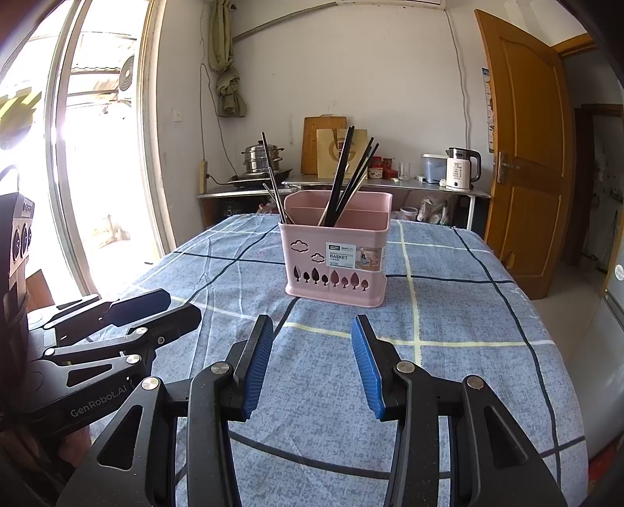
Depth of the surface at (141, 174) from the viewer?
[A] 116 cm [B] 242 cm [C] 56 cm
A
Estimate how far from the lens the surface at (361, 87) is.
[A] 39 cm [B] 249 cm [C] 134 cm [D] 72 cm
C
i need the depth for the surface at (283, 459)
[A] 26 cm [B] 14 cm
B
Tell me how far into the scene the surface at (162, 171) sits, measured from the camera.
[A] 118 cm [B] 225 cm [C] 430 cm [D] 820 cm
A
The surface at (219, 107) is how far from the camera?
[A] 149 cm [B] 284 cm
A
